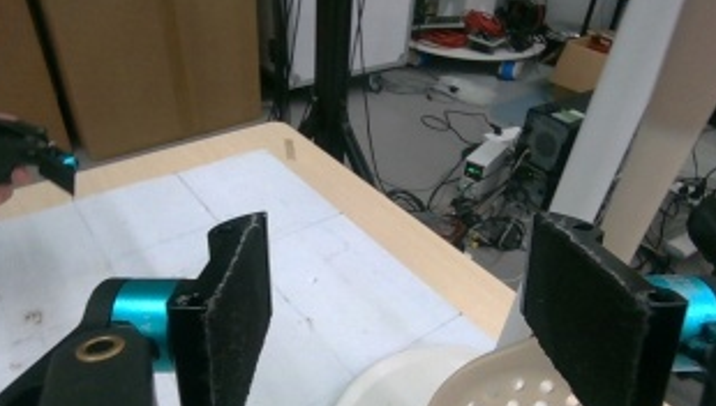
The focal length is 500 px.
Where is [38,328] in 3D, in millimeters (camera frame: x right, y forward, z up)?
(-289, 439, -114)

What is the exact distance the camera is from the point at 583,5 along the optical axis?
10.123 ft

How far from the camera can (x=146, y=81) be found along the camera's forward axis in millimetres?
1861

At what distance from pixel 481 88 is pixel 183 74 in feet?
4.92

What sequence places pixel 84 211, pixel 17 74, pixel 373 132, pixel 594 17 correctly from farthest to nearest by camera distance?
pixel 594 17 → pixel 373 132 → pixel 17 74 → pixel 84 211

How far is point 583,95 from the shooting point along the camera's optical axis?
175.2 centimetres

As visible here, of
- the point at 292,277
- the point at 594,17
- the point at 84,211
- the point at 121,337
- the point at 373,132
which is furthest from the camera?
the point at 594,17

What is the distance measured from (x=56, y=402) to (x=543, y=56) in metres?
3.30

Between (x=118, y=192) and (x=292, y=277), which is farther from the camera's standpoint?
(x=118, y=192)

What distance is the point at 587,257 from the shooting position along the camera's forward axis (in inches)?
3.19

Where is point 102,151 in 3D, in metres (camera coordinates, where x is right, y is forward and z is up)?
(-0.967, 1.886, 0.196)

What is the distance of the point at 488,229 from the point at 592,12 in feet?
6.60

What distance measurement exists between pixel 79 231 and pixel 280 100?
1.07 m

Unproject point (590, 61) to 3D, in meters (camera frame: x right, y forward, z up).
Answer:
(1.098, 2.434, 0.670)

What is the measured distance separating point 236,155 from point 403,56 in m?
2.25

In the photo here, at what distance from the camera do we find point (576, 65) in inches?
98.68

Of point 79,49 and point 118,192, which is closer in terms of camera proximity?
point 118,192

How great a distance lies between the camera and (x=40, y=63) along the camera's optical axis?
5.553 feet

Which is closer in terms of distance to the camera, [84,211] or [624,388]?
[624,388]

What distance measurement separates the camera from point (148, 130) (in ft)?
6.42

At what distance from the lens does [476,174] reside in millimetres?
1754

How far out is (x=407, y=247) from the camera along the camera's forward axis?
1.884 feet

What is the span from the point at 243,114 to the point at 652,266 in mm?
1651
